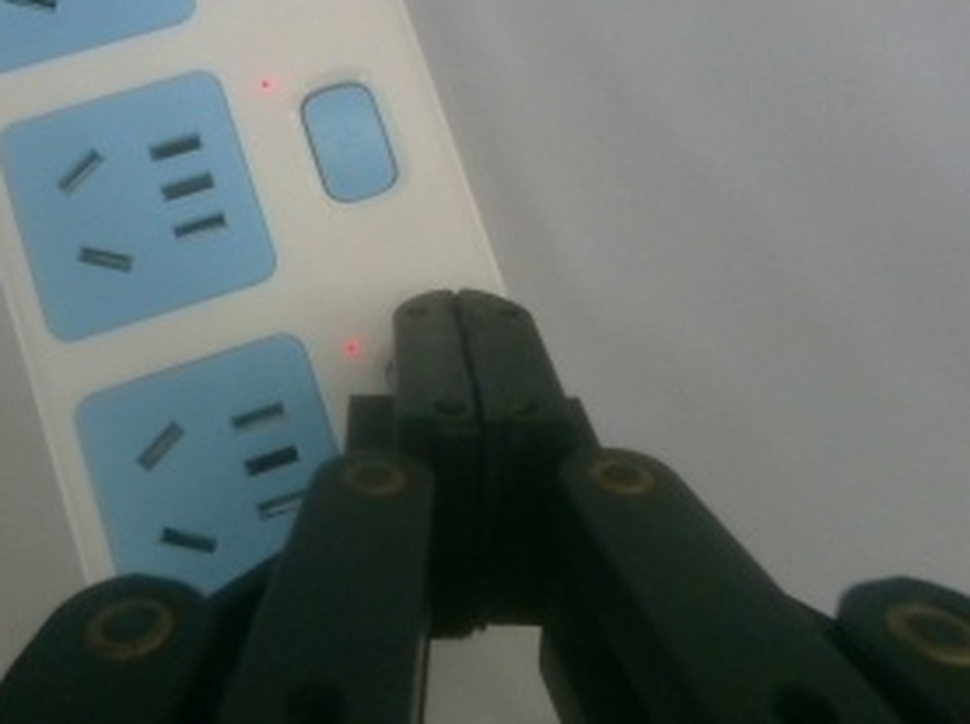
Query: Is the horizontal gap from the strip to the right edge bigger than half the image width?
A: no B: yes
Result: B
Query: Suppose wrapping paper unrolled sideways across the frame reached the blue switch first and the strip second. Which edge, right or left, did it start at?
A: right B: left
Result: A
